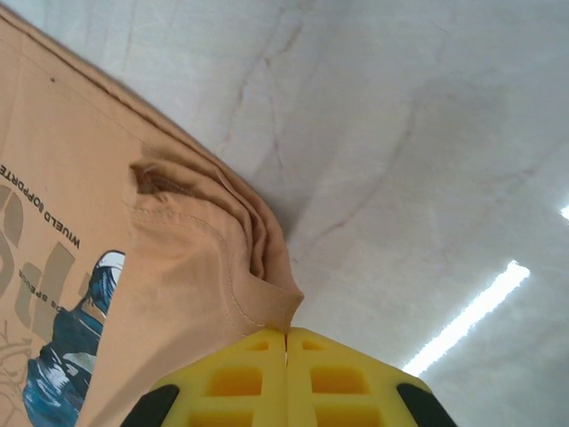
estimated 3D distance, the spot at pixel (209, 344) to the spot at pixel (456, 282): 11 cm
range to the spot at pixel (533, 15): 10 cm
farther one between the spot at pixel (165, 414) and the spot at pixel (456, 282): the spot at pixel (456, 282)
